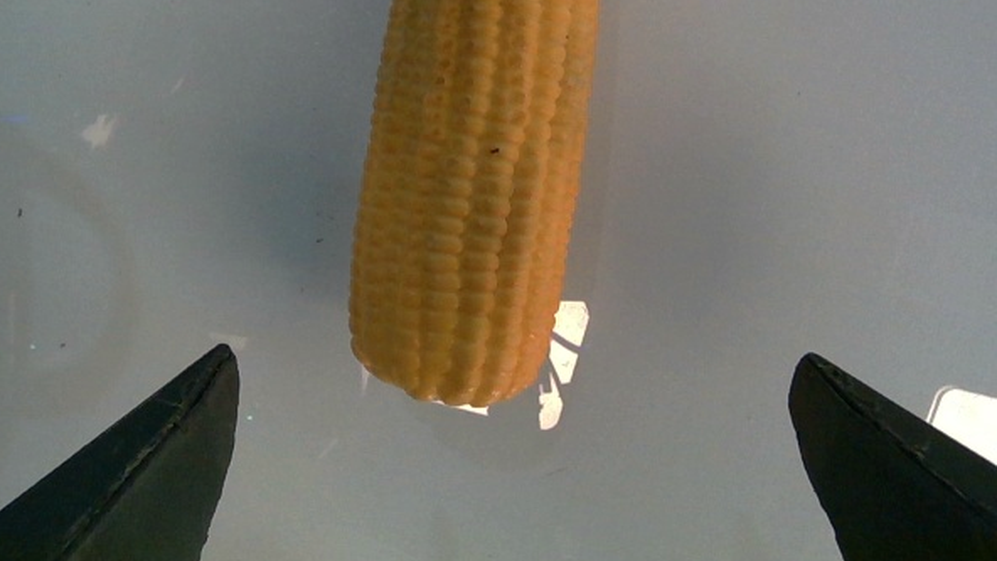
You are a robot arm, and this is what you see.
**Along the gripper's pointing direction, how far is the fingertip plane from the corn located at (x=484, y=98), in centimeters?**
5.8 cm

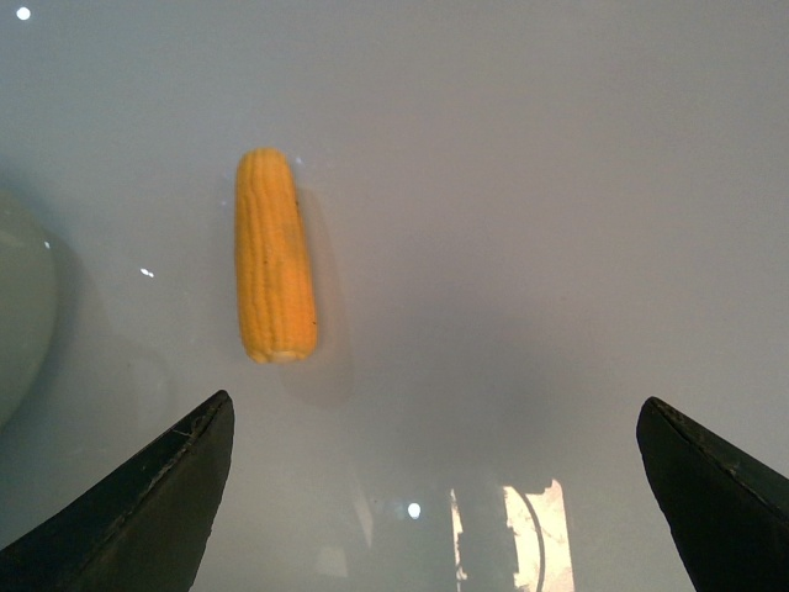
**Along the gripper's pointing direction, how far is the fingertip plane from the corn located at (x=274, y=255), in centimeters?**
21.6 cm

